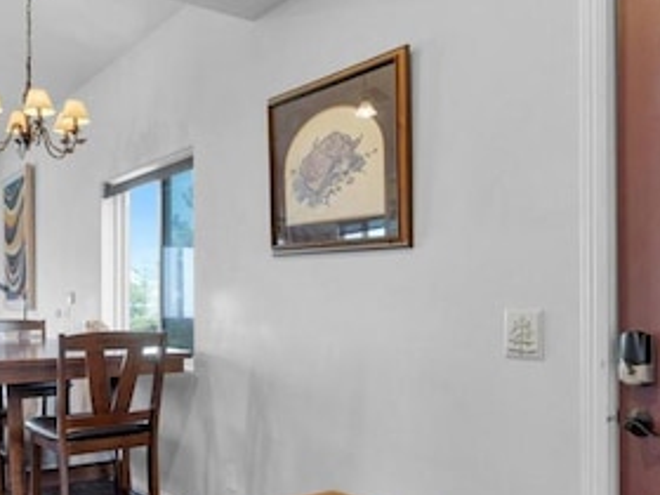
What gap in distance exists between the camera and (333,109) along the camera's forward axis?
2656 millimetres

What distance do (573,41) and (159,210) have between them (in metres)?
3.16

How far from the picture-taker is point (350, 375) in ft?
8.38

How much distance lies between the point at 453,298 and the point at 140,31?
295 cm

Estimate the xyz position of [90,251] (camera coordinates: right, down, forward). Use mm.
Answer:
(-1695, 45, 5184)

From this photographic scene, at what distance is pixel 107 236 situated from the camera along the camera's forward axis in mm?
5001

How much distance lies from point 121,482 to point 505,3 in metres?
2.54

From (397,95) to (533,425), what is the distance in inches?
45.1

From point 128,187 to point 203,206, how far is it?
1.44 meters

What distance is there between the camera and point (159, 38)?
417cm

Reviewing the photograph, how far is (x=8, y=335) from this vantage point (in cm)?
460

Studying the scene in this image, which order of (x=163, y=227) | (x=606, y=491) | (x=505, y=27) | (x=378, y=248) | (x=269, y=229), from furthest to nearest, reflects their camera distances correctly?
1. (x=163, y=227)
2. (x=269, y=229)
3. (x=378, y=248)
4. (x=505, y=27)
5. (x=606, y=491)

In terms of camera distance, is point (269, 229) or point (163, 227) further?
point (163, 227)

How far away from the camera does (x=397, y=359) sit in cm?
234

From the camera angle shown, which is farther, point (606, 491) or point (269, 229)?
point (269, 229)

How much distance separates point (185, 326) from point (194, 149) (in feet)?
3.44

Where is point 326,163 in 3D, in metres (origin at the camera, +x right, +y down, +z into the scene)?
(-0.01, -0.30, 2.67)

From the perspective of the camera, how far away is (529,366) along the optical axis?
1890 millimetres

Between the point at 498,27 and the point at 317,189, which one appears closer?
the point at 498,27

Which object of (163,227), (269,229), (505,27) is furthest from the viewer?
(163,227)

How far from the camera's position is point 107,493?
4.15 meters

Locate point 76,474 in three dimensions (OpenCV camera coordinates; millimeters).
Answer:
(-1141, 1039, 3191)

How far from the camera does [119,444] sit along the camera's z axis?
3.04 meters
